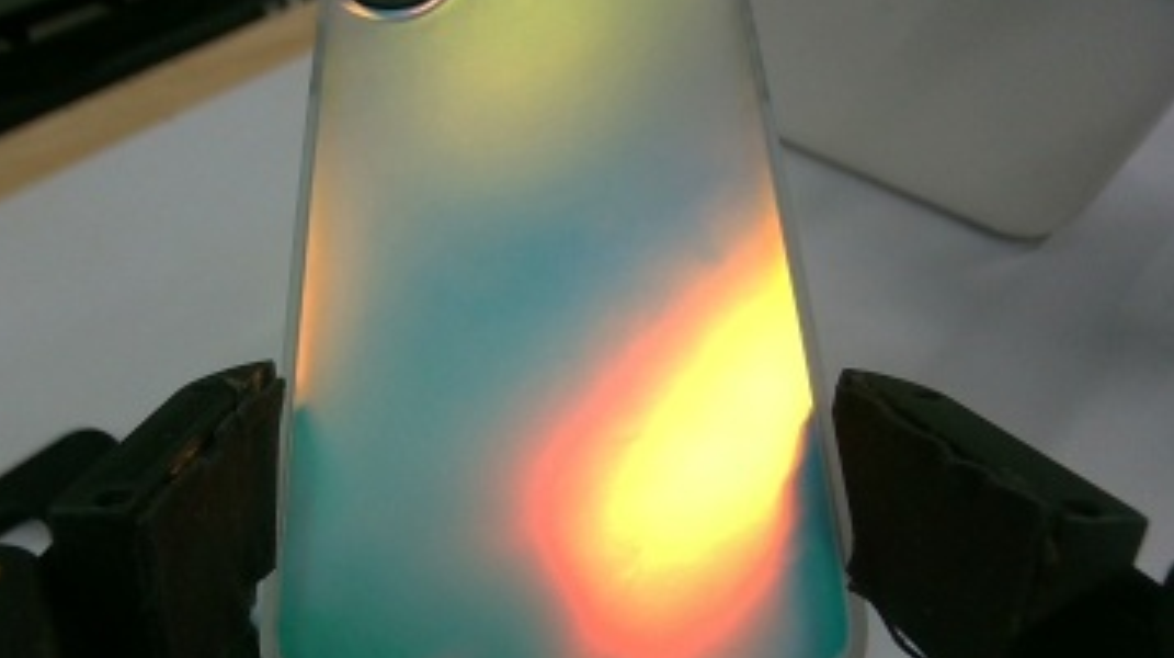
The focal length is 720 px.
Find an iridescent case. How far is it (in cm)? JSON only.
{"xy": [560, 557], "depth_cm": 8.5}
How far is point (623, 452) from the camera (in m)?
0.089
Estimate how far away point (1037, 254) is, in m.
0.260
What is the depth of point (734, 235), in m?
0.098
